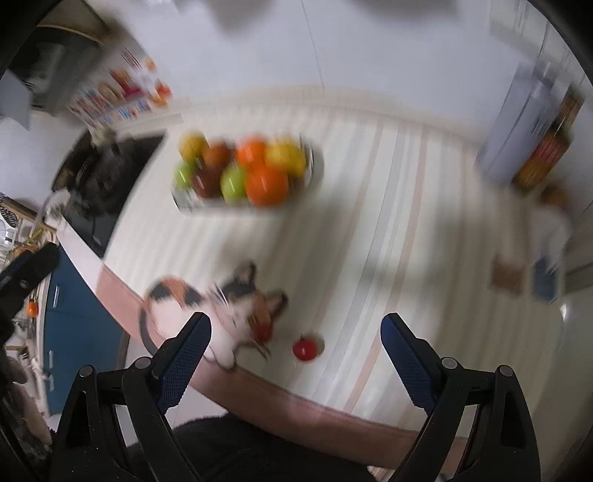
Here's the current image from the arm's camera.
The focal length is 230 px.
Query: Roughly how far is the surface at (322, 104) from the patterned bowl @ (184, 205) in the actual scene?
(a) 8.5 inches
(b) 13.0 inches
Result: (b)
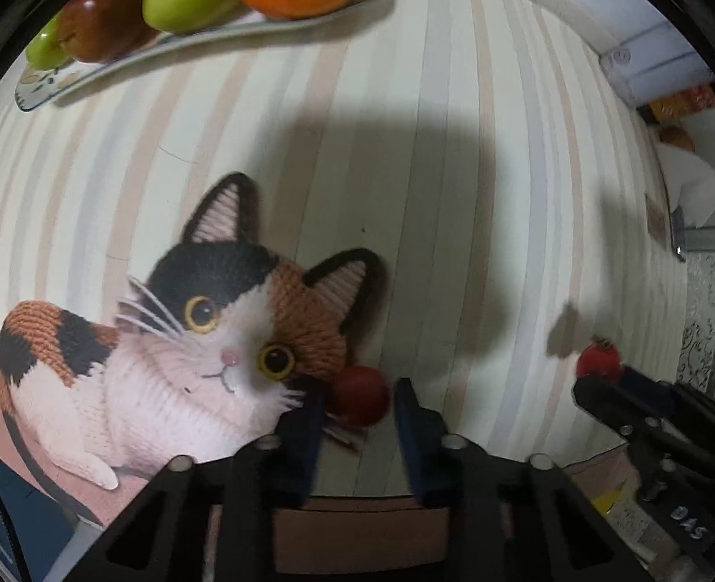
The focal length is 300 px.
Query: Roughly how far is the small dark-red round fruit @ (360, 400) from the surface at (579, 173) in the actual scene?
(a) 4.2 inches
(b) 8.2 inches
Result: (b)
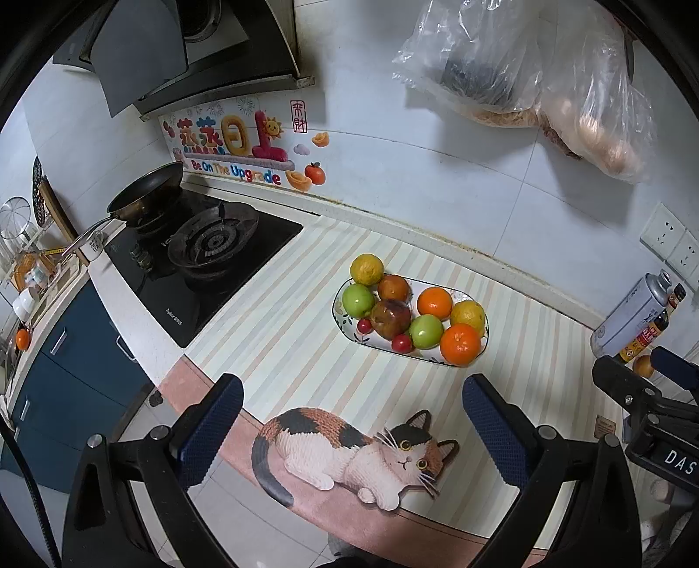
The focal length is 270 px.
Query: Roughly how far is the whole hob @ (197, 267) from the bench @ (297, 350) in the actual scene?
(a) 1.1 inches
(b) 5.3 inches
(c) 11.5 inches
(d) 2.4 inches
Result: (c)
